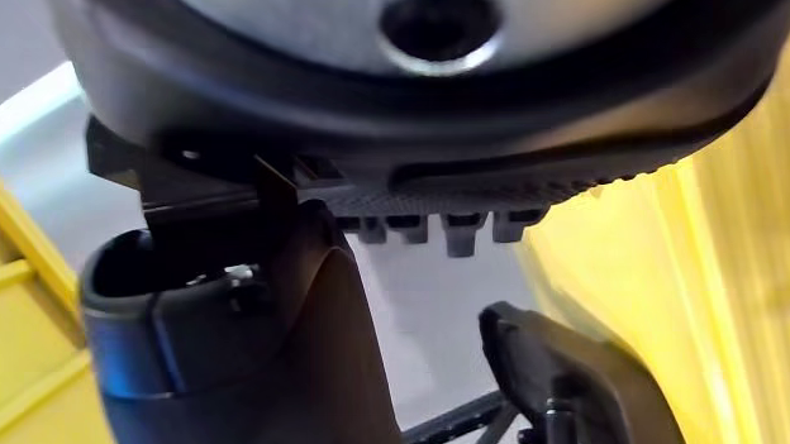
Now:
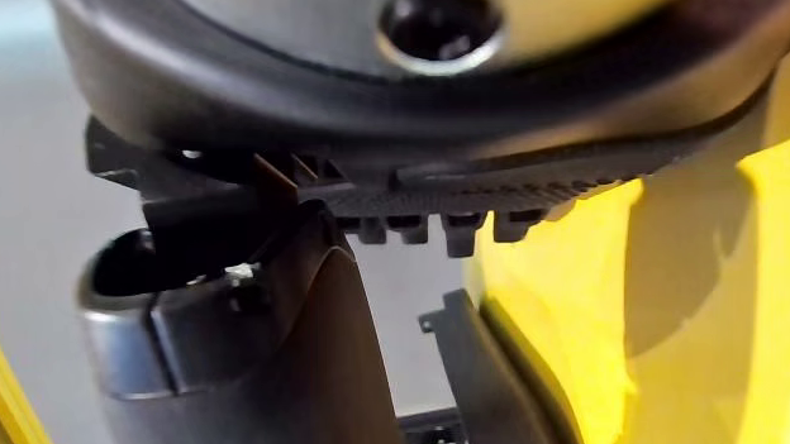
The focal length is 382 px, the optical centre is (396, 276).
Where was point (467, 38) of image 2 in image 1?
on the gripper
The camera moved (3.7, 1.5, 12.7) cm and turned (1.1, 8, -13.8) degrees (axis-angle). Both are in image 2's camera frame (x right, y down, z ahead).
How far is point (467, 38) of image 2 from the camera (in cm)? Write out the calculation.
Match in image 1: it moves with the camera, so can't triangulate
Estimated depth ≈ 4.8 cm
